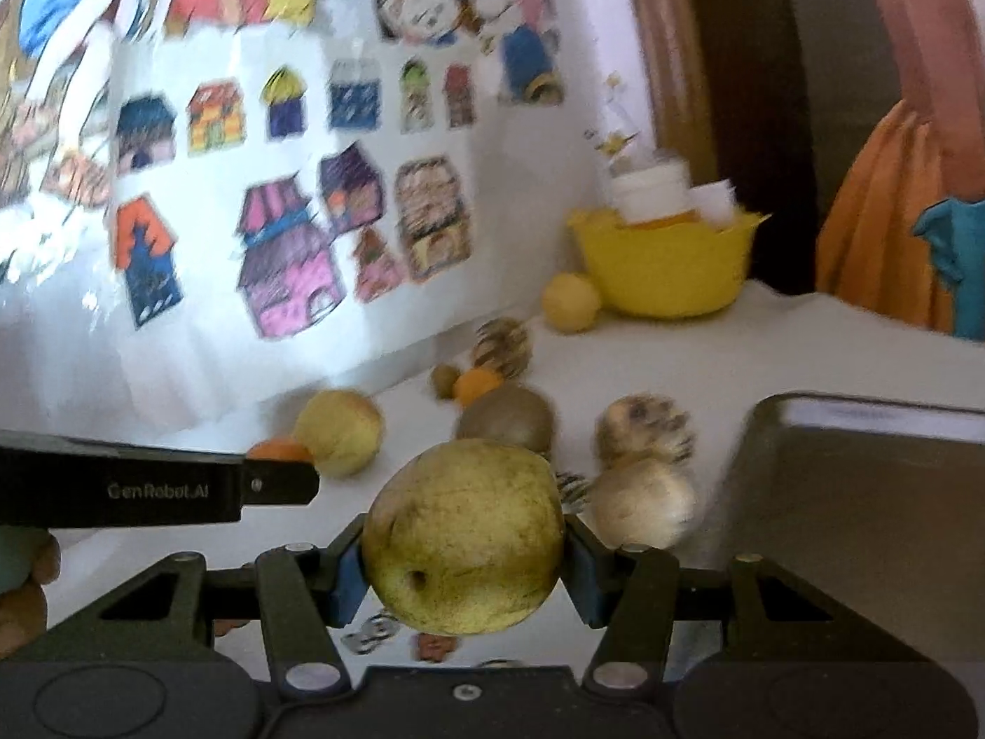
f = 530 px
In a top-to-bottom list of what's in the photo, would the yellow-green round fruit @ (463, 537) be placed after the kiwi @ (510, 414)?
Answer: Yes.
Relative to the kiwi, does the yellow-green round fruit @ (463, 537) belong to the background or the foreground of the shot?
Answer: The foreground.
